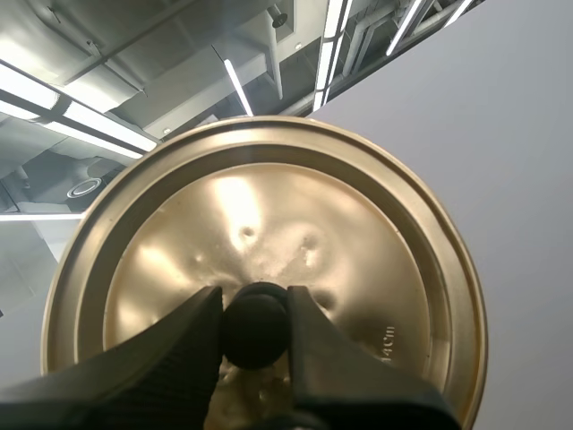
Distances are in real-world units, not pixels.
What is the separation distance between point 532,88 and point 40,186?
3170 millimetres

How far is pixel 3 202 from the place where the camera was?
8.347 feet

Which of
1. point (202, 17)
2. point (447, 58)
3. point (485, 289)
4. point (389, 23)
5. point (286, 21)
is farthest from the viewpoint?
point (389, 23)

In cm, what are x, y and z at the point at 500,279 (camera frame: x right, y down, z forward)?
(23.8, 8.0, 39.4)

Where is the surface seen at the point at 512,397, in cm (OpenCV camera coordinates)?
(25.3, 21.4, 39.5)

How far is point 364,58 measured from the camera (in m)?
3.34

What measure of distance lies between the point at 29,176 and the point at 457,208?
125.83 inches

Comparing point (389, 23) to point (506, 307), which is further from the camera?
point (389, 23)

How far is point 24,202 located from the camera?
2.65 metres

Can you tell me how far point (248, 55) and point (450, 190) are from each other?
251.5cm

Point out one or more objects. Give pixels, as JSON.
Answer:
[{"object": "lid", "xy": [358, 233]}]

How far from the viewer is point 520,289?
393 mm

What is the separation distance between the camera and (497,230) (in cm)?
39.5

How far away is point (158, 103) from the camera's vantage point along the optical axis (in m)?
2.64

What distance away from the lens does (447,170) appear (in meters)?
0.41

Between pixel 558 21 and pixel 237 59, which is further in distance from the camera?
pixel 237 59

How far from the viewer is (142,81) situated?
2.33m

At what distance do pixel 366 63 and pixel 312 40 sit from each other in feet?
2.30
